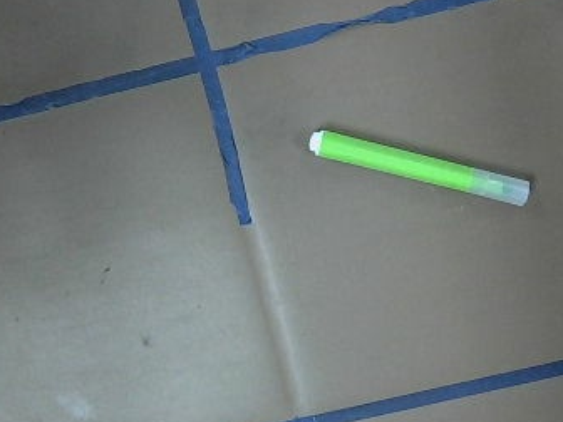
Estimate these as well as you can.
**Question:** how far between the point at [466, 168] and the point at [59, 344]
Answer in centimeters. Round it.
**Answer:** 28

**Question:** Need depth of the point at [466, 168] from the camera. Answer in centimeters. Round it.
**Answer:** 45

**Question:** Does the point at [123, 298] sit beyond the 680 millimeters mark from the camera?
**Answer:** no

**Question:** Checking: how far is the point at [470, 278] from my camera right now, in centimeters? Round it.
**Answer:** 48

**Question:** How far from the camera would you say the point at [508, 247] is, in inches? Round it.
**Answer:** 18

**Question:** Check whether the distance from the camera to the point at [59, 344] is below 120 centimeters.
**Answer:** yes

